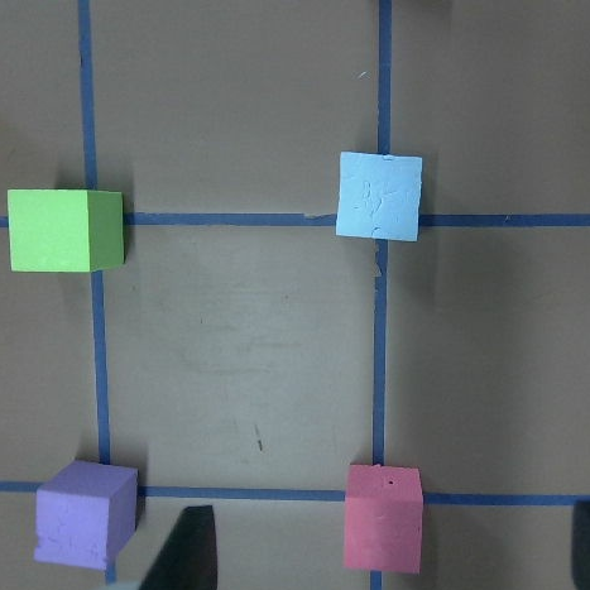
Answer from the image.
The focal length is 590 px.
1. How far must the end effector move forward until its tips are level with the top block at (65, 230), in m?
0.279
2. how much to move the arm left or right and up or down so it lines up with the top block at (65, 230)
Measure in m. Count left and up as positive.
(0.220, 0.081)
